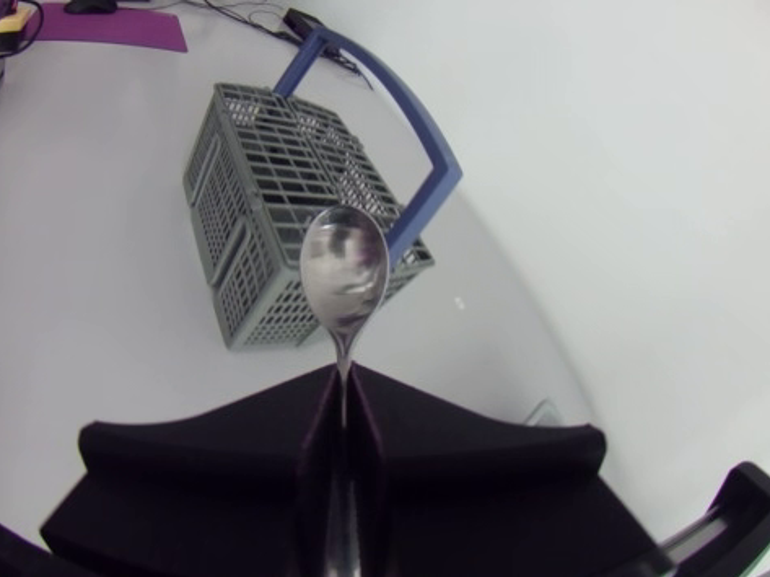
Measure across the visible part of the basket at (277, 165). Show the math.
Physical span ~ 17.7 cm
Opposite edges: (197, 242), (368, 162)
Span in the image = sqrt((368 - 197)**2 + (242 - 162)**2) = 189 px
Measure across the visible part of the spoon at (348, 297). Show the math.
Physical span ~ 2.5 cm
Opposite edges: (306, 297), (383, 297)
Span in the image = 383 - 306 = 77 px
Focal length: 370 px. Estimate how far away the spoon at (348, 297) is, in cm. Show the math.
Distance = focal length * physical span / span in the image = 370 * 2.5 / 77 = 12.0 cm
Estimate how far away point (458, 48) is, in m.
0.774
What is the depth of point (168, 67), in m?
0.497
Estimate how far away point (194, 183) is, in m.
0.337
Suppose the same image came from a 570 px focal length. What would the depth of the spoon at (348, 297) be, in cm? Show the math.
Distance = focal length * physical span / span in the image = 570 * 2.5 / 77 = 18.5 cm
